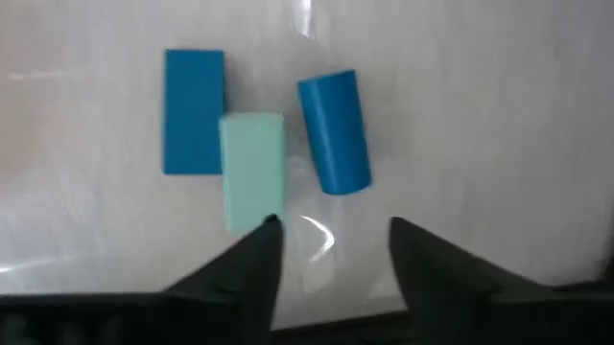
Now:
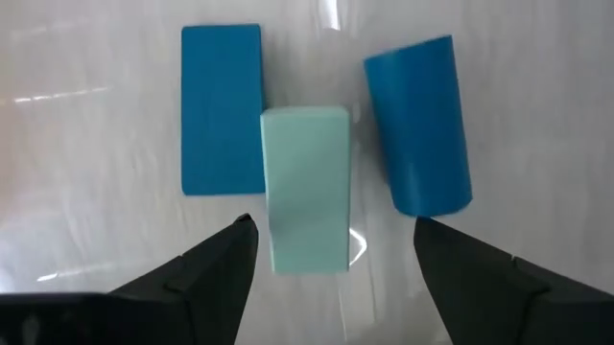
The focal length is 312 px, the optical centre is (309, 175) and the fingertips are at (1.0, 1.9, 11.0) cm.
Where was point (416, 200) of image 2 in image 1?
[334, 183]
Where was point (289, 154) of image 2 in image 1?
[241, 150]
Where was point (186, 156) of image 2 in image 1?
[167, 145]
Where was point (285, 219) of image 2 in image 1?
[239, 194]
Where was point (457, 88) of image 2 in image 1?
[360, 108]
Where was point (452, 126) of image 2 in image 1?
[354, 131]
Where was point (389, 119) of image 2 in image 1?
[314, 126]
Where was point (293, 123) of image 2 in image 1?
[243, 124]
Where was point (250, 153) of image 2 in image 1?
[213, 145]
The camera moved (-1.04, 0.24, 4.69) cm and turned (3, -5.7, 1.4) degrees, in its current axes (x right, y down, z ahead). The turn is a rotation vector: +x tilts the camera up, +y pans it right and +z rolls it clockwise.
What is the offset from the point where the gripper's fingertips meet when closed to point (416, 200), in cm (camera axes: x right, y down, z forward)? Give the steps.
Same point in image 1: (334, 183)
Lens distortion: small
Corrected for the turn = (334, 183) rotated by (-3, 5.7, -1.4) degrees = (366, 199)
Parallax in x = 366 - 416 = -50 px
Pixels from centre = 366 - 309 = 57 px
Depth = (focal length * move right - pixels from centre * move ahead) / parallax = (312 * (-1.04) - 57 * 4.69) / (-50) = (-324.48 - 267.33) / (-50) = -591.81 / (-50) = 11.8 cm
Right of the camera = (x - centre x) * depth / focal length = (416 - 309) * 11.8 / 312 = 4.0 cm
Down from the camera = (y - centre y) * depth / focal length = (200 - 175) * 11.8 / 312 = 0.9 cm
Offset = (right, down, depth) - fingertips = (4.0, 0.9, 11.8) - (1.0, 1.9, 11.0) = (3.0, -1.0, 0.8) cm
If I closed now, would that point be between the fingertips? maybe
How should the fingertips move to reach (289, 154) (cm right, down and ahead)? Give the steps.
Same point in image 1: (241, 150)
Lens distortion: small
Corrected for the turn = (241, 150) rotated by (-3, 5.7, -1.4) degrees = (273, 168)
Parallax in x = 273 - 289 = -16 px
Pixels from centre = 273 - 309 = -36 px
Depth = (focal length * move right - pixels from centre * move ahead) / parallax = (312 * (-1.04) - (-36) * 4.69) / (-16) = (-324.48 - (-168.84)) / (-16) = -155.64 / (-16) = 9.7 cm
Right of the camera = (x - centre x) * depth / focal length = (289 - 309) * 9.7 / 312 = -0.6 cm
Down from the camera = (y - centre y) * depth / focal length = (154 - 175) * 9.7 / 312 = -0.7 cm
Offset = (right, down, depth) - fingertips = (-0.6, -0.7, 9.7) - (1.0, 1.9, 11.0) = (-1.6, -2.6, -1.3) cm
If I closed now, would that point be between the fingertips? no
